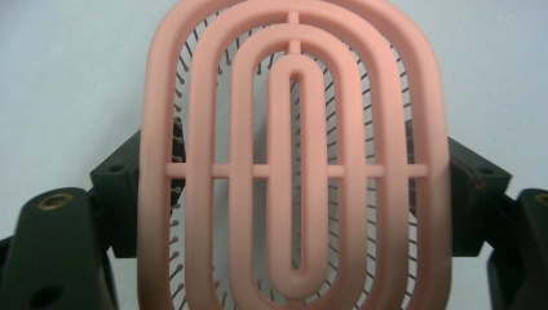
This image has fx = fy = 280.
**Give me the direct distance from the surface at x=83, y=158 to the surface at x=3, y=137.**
3.7 centimetres

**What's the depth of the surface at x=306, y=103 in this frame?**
6.8 centimetres

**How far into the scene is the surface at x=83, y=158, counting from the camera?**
12.7 centimetres

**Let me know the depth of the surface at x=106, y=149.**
12.8 centimetres

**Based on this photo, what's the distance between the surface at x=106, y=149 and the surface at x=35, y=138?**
3.3 centimetres

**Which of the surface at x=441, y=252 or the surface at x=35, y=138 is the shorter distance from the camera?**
the surface at x=441, y=252

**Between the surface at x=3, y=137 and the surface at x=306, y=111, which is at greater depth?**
the surface at x=3, y=137

